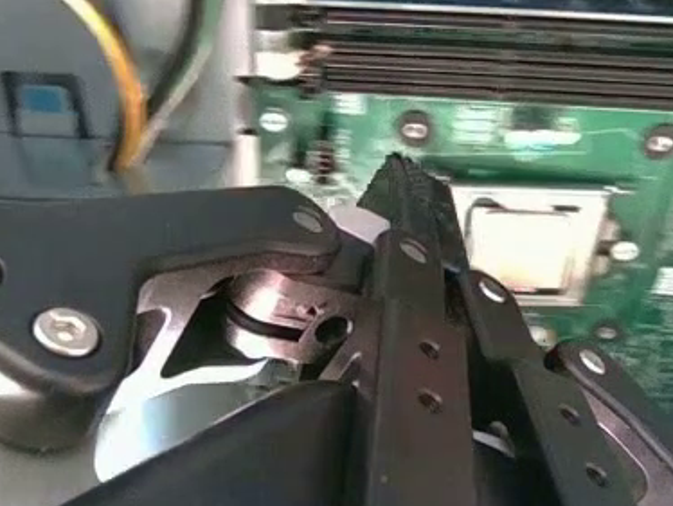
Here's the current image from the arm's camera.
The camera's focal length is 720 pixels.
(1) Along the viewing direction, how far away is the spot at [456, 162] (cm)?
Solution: Approximately 22.5 centimeters.
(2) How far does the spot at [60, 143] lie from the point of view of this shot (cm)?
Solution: Approximately 23.7 centimeters.
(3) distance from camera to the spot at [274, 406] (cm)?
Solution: Approximately 8.4 centimeters.
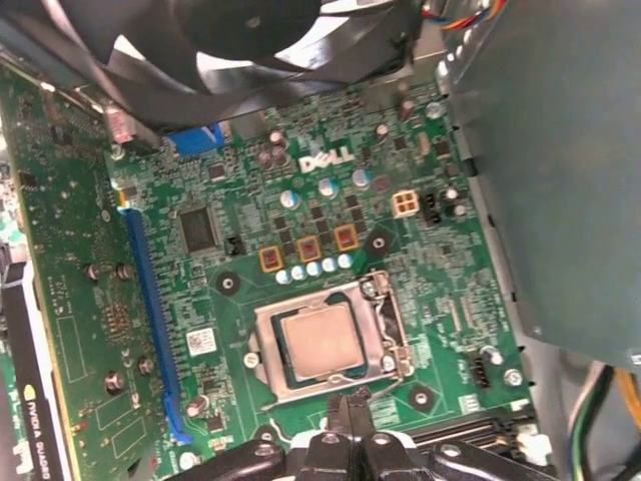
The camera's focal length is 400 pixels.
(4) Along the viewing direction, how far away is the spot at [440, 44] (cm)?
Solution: Approximately 16.8 centimeters.
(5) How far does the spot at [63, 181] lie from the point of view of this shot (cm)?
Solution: Approximately 14.7 centimeters.
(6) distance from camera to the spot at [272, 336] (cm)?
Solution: Approximately 18.7 centimeters.
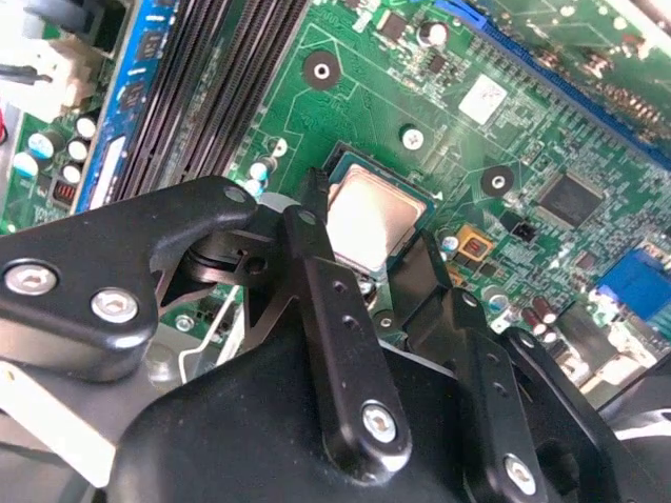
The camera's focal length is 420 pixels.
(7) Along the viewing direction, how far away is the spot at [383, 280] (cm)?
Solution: Approximately 17.1 centimeters.
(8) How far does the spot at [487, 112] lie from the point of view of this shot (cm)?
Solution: Approximately 14.1 centimeters.
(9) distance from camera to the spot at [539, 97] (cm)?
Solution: Approximately 13.9 centimeters.
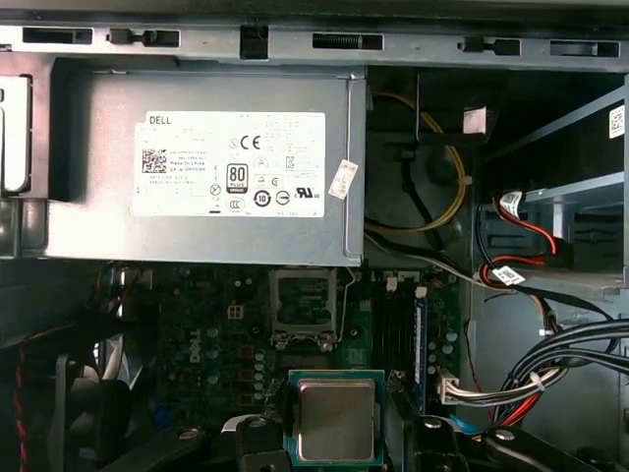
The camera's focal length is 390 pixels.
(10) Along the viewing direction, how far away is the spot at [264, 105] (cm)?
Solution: Approximately 15.8 centimeters.
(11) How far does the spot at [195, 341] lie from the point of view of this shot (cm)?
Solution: Approximately 29.8 centimeters.
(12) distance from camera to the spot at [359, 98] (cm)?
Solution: Approximately 15.8 centimeters.
